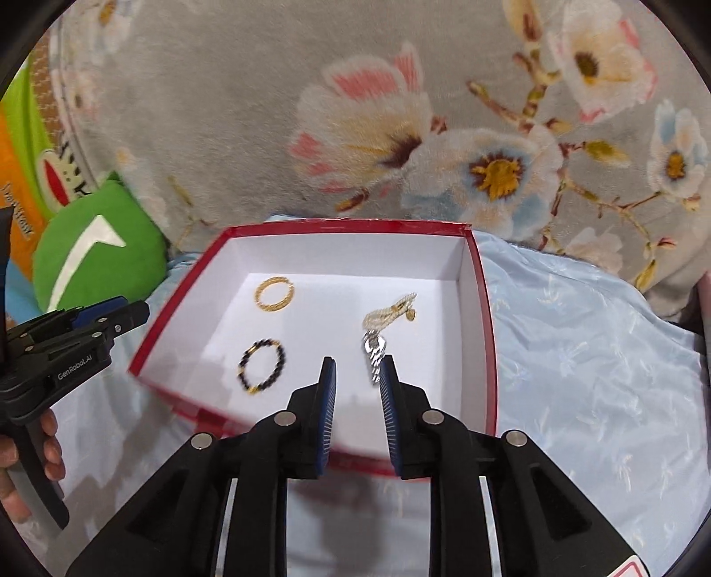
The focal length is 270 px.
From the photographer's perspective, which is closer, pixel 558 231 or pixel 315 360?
pixel 315 360

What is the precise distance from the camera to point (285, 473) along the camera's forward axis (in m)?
0.06

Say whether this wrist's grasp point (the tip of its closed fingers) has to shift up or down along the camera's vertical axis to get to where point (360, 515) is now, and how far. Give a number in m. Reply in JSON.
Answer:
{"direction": "down", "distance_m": 0.145}

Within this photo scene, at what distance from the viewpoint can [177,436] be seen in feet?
0.76

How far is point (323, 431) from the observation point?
0.08 metres

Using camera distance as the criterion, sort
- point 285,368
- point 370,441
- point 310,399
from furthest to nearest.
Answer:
point 285,368 > point 370,441 > point 310,399

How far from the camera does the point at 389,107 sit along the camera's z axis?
0.799 feet

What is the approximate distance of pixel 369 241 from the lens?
328mm

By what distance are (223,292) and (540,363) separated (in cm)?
42.0

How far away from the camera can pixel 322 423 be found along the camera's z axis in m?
0.08

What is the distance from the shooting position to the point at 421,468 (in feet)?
0.21

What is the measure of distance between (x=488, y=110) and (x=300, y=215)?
0.982ft

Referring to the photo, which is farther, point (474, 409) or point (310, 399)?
point (474, 409)

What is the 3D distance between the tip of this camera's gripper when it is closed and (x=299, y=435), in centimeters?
5.8

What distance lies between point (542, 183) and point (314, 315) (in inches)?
13.37

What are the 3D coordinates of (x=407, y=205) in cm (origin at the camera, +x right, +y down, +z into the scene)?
(6.8, -12.5, 35.4)

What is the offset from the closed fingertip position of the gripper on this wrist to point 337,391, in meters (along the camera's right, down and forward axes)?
(-0.021, 0.057, 0.138)

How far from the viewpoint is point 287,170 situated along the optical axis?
0.34 m

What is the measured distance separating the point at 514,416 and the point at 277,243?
0.36 meters

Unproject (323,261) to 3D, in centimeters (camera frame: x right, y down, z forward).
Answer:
(-4.6, -5.0, 36.8)

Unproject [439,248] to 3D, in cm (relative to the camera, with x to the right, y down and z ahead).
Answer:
(9.7, -5.9, 31.4)

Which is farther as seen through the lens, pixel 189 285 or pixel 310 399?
pixel 189 285

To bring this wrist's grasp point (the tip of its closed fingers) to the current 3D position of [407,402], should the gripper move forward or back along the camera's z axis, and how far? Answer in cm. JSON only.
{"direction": "back", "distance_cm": 4.2}

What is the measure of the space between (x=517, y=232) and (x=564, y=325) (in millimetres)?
150

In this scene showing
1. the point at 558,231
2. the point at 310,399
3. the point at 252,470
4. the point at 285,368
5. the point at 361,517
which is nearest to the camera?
the point at 252,470

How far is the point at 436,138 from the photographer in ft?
0.87

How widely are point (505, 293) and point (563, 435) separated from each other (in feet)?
0.62
